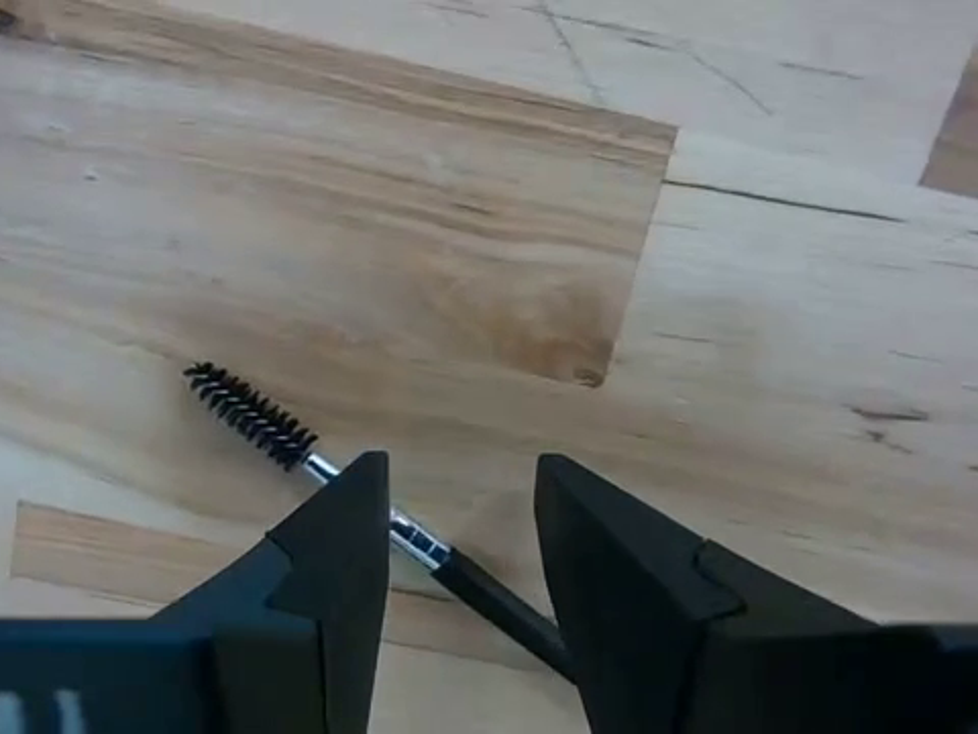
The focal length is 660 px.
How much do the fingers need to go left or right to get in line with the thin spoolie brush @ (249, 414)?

3.8 cm left

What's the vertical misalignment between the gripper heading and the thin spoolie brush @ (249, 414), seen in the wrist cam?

1.0 cm up

